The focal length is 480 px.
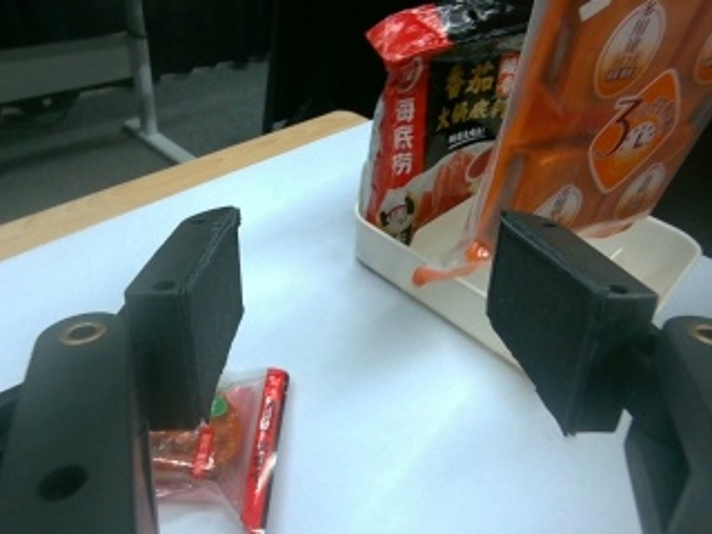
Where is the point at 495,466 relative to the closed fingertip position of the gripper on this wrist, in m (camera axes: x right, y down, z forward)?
(0.085, 0.128, 0.193)

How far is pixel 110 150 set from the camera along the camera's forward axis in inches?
69.85

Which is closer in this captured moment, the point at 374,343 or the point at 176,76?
the point at 374,343

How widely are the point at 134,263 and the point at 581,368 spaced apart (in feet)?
1.248

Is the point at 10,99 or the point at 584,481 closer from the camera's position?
the point at 584,481

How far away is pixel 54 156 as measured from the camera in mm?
1686

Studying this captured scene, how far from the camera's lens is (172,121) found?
199.0 cm

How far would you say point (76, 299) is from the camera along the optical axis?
35.1cm

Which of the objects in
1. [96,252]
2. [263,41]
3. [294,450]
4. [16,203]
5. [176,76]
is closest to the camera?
[294,450]

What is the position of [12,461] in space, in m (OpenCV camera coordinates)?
(-0.037, 0.021, 0.050)

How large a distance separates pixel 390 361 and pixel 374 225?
0.110 m

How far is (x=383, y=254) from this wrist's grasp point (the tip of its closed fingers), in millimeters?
289

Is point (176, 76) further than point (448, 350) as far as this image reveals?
Yes

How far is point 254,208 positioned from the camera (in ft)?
1.564

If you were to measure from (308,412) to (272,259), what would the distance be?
0.510ft

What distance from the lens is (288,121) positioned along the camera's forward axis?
1.624 metres

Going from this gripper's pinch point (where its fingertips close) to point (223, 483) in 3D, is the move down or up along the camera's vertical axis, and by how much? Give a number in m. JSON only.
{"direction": "down", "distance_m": 0.118}

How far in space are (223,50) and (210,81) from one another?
0.613 ft

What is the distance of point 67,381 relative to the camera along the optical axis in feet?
0.205

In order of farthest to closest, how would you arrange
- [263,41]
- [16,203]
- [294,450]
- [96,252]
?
[263,41]
[16,203]
[96,252]
[294,450]

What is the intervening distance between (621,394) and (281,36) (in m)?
1.557

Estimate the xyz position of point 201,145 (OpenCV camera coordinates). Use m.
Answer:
(-0.604, -0.473, 1.857)

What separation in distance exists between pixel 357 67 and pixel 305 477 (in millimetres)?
1364

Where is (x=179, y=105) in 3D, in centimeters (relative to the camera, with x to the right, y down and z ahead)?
(-78.9, -71.8, 211.2)

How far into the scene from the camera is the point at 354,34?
4.560 ft

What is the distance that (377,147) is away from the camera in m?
0.360

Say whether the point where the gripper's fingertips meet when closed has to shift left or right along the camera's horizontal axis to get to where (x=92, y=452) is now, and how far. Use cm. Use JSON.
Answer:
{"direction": "left", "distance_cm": 2.9}
